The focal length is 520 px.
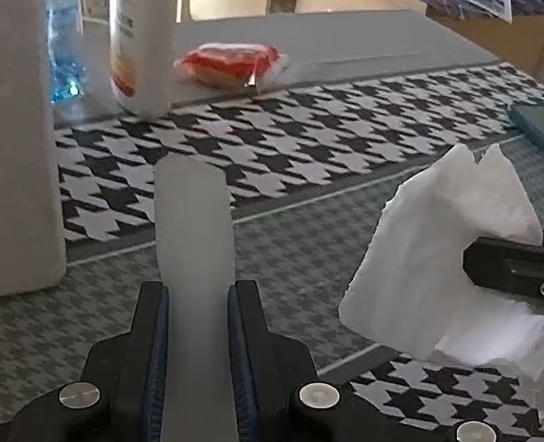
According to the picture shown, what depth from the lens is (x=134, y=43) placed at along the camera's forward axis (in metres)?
0.321

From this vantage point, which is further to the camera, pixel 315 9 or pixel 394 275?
pixel 315 9

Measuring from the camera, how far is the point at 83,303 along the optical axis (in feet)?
0.763

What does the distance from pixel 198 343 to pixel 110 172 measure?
0.699 ft

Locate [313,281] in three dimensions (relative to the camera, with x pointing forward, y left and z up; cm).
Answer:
(27.0, -2.2, -3.2)

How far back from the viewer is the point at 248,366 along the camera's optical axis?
3.83 inches

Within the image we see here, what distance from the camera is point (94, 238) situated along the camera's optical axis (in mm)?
265

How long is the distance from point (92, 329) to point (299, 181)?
167 mm

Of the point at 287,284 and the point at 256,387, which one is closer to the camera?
the point at 256,387

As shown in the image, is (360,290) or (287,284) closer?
(360,290)

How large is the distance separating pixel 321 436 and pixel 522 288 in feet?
0.399

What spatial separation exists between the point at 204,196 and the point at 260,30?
0.425 metres

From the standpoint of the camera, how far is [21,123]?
0.170m

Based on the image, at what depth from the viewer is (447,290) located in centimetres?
19.1

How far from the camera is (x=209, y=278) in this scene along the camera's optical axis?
130 millimetres

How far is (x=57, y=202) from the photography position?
204 mm

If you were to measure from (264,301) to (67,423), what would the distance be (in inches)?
7.31

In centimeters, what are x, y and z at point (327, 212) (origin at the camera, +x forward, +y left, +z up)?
(31.5, -3.4, 0.5)

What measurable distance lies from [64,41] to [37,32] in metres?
0.205

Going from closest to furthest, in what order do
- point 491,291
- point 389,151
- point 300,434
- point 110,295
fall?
point 300,434, point 491,291, point 110,295, point 389,151

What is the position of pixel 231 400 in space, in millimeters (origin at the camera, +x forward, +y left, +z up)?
(118, 9, -43)

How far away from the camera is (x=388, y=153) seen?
378mm

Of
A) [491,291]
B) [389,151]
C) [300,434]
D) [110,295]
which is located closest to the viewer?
[300,434]
